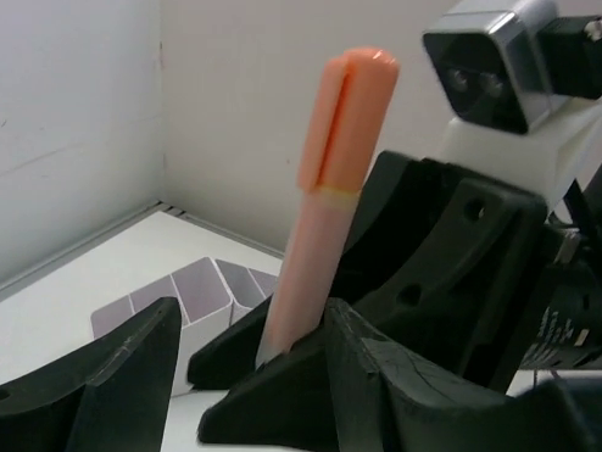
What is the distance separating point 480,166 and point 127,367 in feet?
0.486

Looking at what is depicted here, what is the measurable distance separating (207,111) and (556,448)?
2.939ft

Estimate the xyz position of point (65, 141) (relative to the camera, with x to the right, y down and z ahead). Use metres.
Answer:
(-0.372, -0.133, 0.733)

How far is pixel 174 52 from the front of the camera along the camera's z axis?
85.7 cm

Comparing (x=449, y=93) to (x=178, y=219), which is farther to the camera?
(x=178, y=219)

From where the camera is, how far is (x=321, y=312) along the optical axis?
6.29 inches

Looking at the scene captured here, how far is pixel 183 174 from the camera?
0.961 meters

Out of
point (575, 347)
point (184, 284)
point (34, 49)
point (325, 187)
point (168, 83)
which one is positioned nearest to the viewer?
point (325, 187)

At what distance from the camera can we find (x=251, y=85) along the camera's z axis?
2.707ft

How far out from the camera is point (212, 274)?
0.554 metres

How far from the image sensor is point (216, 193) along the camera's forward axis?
0.947 metres

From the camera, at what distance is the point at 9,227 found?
68.2 centimetres

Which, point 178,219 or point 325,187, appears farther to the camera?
point 178,219

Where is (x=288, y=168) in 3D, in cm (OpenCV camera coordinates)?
(-2.4, -10.2, 86.2)

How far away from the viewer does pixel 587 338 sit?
18.1 centimetres

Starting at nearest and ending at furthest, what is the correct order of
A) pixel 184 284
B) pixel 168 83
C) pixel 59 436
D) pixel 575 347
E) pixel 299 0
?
pixel 59 436 < pixel 575 347 < pixel 184 284 < pixel 299 0 < pixel 168 83

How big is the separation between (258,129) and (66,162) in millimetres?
328

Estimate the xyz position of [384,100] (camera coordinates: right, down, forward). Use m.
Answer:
(0.023, -0.035, 0.138)

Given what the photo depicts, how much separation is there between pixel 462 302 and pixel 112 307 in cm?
48.3

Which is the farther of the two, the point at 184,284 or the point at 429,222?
the point at 184,284

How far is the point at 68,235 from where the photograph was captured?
0.799 metres

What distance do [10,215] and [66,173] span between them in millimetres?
114

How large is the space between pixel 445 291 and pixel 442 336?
17 mm
